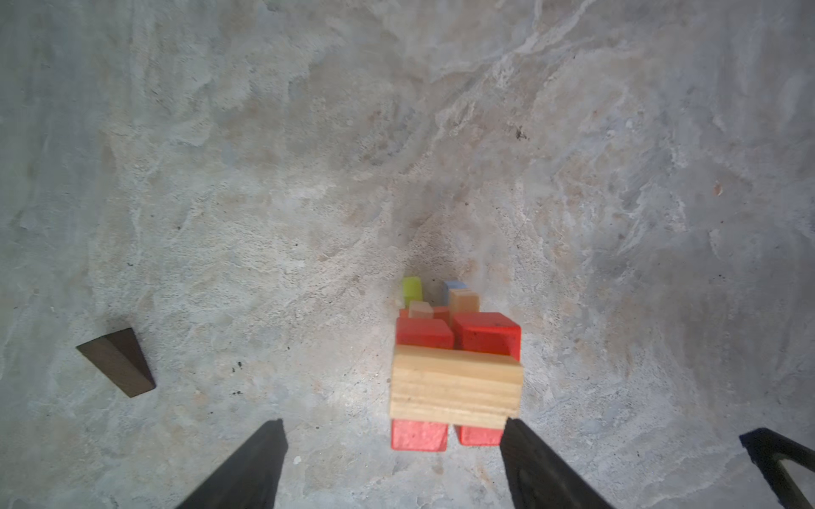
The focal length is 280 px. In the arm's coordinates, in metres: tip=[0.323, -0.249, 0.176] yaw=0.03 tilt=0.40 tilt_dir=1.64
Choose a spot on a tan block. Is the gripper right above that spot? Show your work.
Tan block: at (456, 385)
Where the gripper would land: (392, 384)
Error right in the picture: about 0.030 m
Error up in the picture: about -0.001 m
Picture right, in the arm's axes = (cos(yaw), sin(yaw)) = (cos(0.03), sin(0.03)) = (1.000, 0.030)
Picture up, in the arm's axes = (-sin(yaw), cos(yaw)) = (-0.030, 1.000)
Move = error right * picture right + error up * picture up = 0.030 * (1.000, 0.030) + (-0.001) * (-0.030, 1.000) = (0.030, 0.000) m
New position = tip + move = (0.323, -0.249) + (0.030, 0.000) = (0.353, -0.249) m
Length of the move = sqrt(0.030^2 + 0.000^2) = 0.030 m
Lined up (within 0.02 m)? 0.030 >= 0.02, so no
